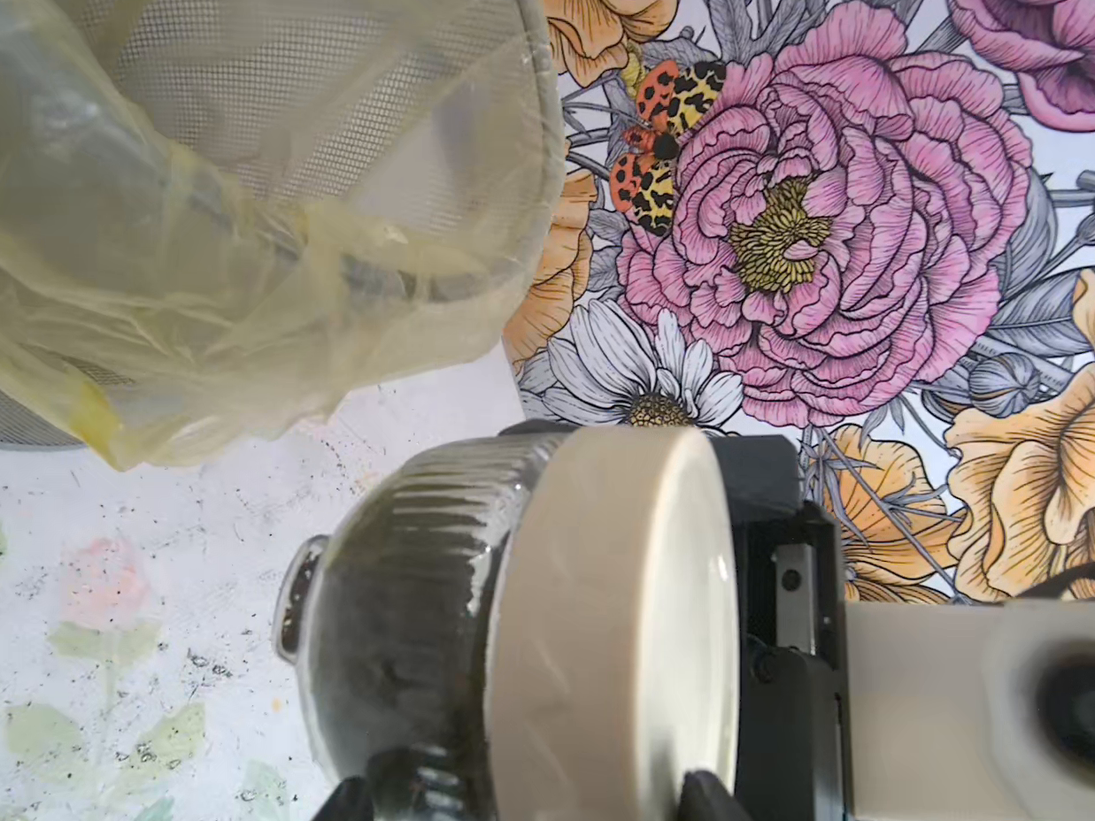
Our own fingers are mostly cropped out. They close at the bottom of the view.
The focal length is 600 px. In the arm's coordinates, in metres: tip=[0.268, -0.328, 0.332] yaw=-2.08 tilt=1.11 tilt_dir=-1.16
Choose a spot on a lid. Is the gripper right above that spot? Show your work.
Lid: pixel (613, 692)
Going straight down, the gripper lands at: (18, 728)
Error right in the picture ≈ -0.011 m, after correcting for the viewing angle (in raw pixels, the point is right of the landing spot)
Error up in the picture ≈ 0.018 m
Picture right, in the arm's axes = (cos(yaw), sin(yaw)) = (cos(-2.08), sin(-2.08)) = (-0.487, -0.873)
Picture up, in the arm's axes = (-sin(yaw), cos(yaw)) = (0.873, -0.487)
Move = error right * picture right + error up * picture up = -0.011 * (-0.487, -0.873) + 0.018 * (0.873, -0.487) = (0.021, 0.001) m
Goal = tip + move = (0.268, -0.328) + (0.021, 0.001) = (0.289, -0.327) m
Length of the move = sqrt(0.021^2 + 0.001^2) = 0.021 m
Lined up (within 0.02 m)? 0.021 >= 0.02, so no
